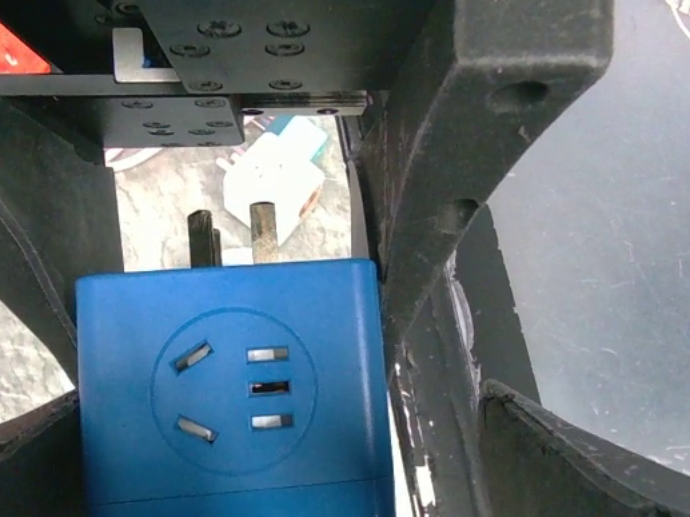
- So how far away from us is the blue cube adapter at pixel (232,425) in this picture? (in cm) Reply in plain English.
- The depth is 10.6 cm.
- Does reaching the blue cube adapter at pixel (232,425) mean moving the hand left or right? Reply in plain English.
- My answer: left.
